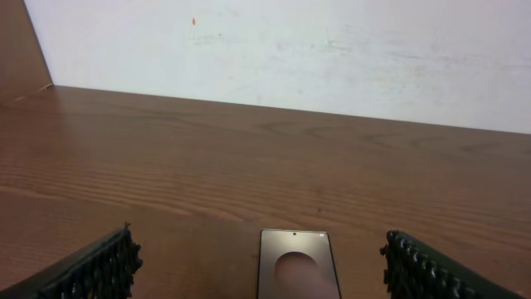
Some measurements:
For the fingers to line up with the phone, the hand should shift 1 in right.
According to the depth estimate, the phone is 10 in from the camera.
